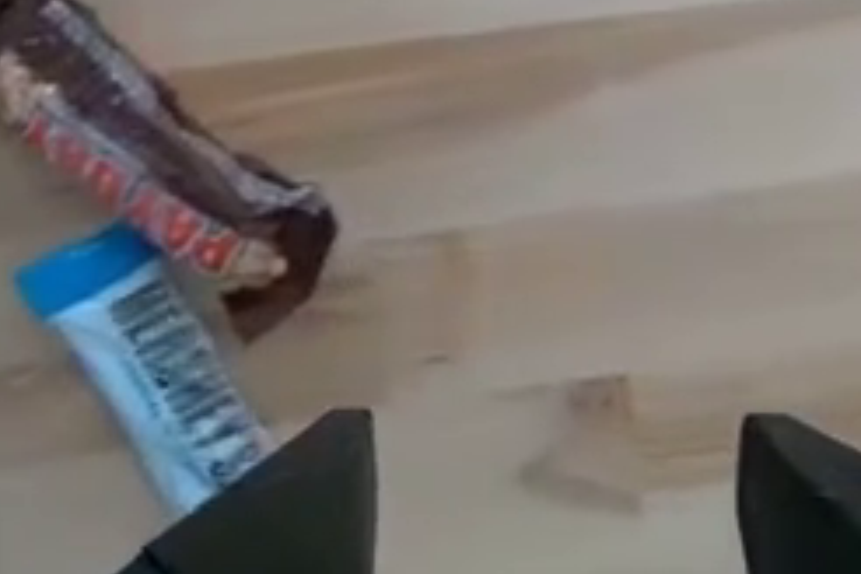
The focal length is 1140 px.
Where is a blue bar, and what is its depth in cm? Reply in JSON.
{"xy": [145, 355], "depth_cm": 27.2}
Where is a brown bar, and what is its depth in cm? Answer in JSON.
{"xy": [145, 183], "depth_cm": 25.3}
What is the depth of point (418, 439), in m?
0.297
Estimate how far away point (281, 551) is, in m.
0.076
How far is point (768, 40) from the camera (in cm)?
28.4
